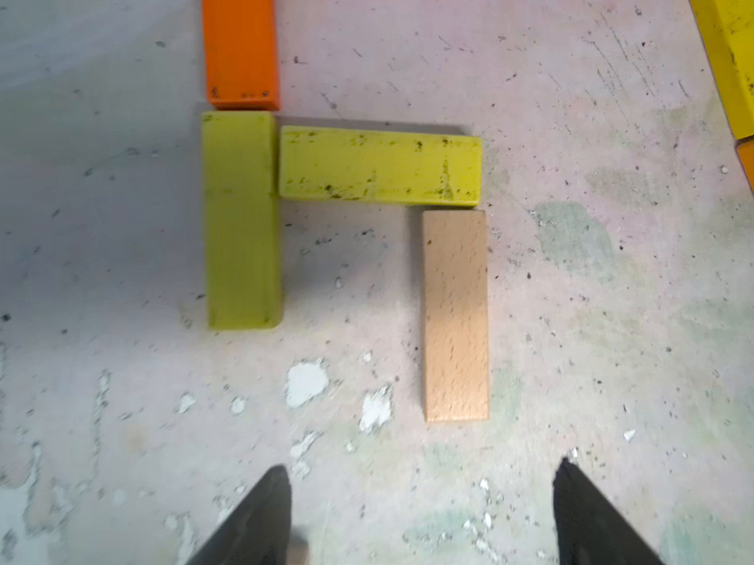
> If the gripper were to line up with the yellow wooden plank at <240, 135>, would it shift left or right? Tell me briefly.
My answer: left.
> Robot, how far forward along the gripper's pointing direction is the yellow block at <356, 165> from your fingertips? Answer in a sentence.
The yellow block at <356, 165> is 10.8 centimeters ahead.
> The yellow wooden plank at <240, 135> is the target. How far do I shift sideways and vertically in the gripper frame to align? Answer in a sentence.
The alignment correction needed for the yellow wooden plank at <240, 135> in the gripper frame is 7.8 centimeters left and 4.8 centimeters up.
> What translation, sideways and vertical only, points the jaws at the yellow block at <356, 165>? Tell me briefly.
2.9 centimeters left and 3.6 centimeters up in the gripper's frame.
